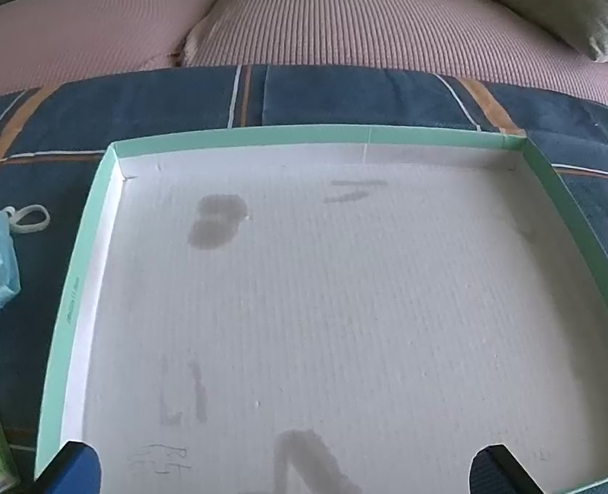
mint-edged tray position in the image = (78, 305)
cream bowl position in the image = not found
